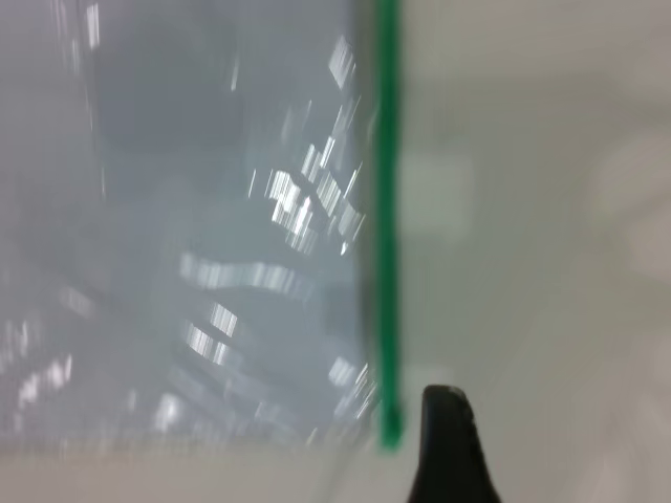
Q1. Camera-to-zipper at (387, 232) range in inches?
A1. 10.9

Q2. Find the real distance, not the image one, between the zipper at (387, 232) and the point at (282, 61). (Unit: inches)
A2. 3.3

Q3. Please estimate how far the point at (332, 349) lies from the point at (74, 367). (Unit: inches)
A3. 4.7

Q4. If you measured straight from the point at (38, 359) to the point at (512, 146) with a ruler, what would you get in inches?
A4. 9.1

Q5. the depth at the point at (332, 349) in inches?
A5. 11.4

Q6. Less than 7 inches from the camera: is that where the point at (38, 359) is? Write 1 for yes and 0 for no.
A6. 0

Q7. How far off is the point at (199, 281) from the point at (59, 18) in inches?
A7. 4.8

